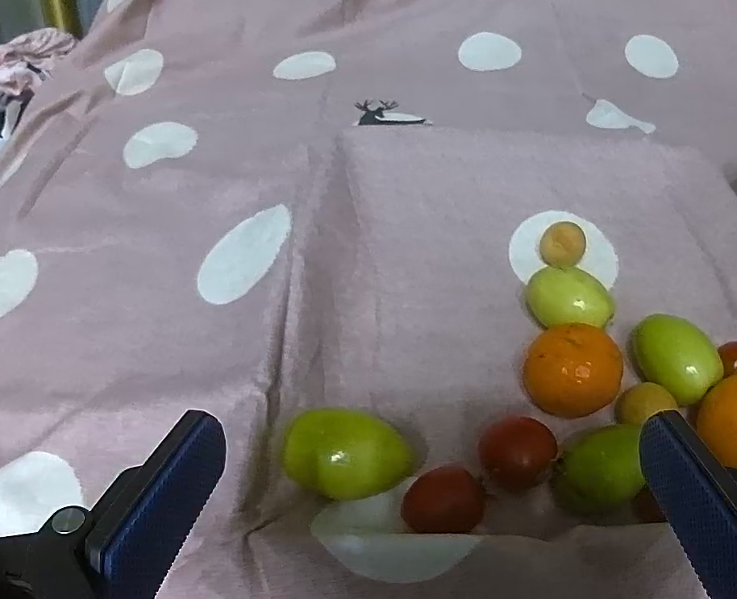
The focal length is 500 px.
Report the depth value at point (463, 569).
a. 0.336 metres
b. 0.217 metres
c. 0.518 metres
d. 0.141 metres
d.
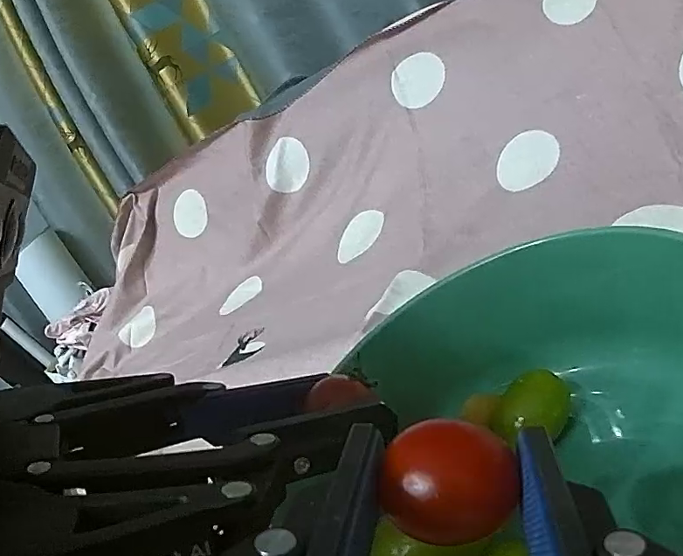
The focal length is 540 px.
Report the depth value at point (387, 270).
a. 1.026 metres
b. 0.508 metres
b.
